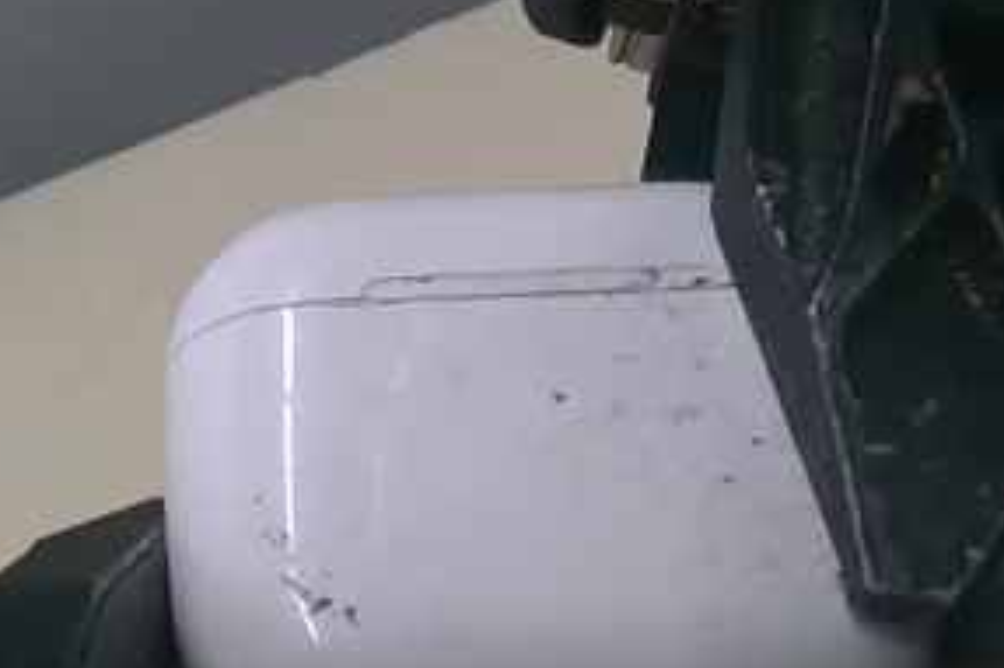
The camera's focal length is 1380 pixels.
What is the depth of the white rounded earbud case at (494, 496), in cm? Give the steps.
Real span ≈ 4.0 cm
Endpoints: (171, 518), (803, 476)
Span in the image = sqrt((803 - 171)^2 + (518 - 476)^2) = 633 px
Depth = focal length * real span / span in the image = 1380 * 4.0 / 633 = 8.7 cm
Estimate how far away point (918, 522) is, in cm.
7.8
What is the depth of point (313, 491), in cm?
8.5
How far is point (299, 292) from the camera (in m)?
0.093
